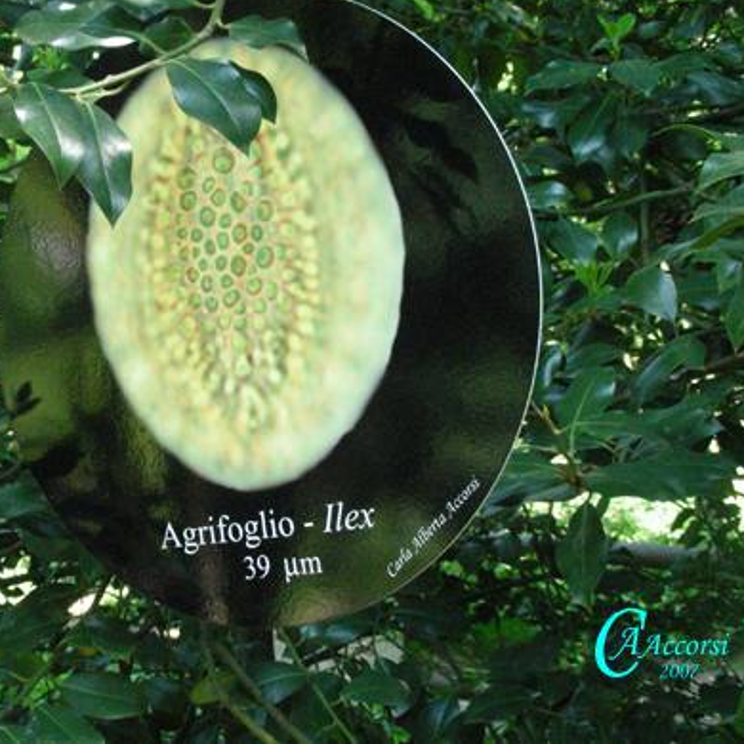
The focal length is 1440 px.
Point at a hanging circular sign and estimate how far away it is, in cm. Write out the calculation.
Position in the image: (277, 327)
Edge pixels: (157, 596), (414, 41)
Size in the image = √((414 − 157)² + (596 − 41)²) = 612 px
Real size ≈ 34.8 cm
Depth = focal length × real size ÷ size in the image = 1440 × 34.8 ÷ 612 = 81.9 cm
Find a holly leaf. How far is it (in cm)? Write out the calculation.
Position in the image: (105, 163)
Edge pixels: (94, 105), (115, 224)
Size in the image = √((115 − 94)² + (224 − 105)²) = 121 px
Real size ≈ 6.1 cm
Depth = focal length × real size ÷ size in the image = 1440 × 6.1 ÷ 121 = 72.6 cm
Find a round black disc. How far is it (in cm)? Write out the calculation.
Position in the image: (392, 435)
Edge pixels: (117, 573), (500, 138)
Size in the image = √((500 − 117)² + (573 − 138)²) = 580 px
Real size ≈ 33.0 cm
Depth = focal length × real size ÷ size in the image = 1440 × 33.0 ÷ 580 = 81.9 cm
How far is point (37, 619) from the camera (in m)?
1.01
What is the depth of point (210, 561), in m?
0.84
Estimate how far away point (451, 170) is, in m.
0.81
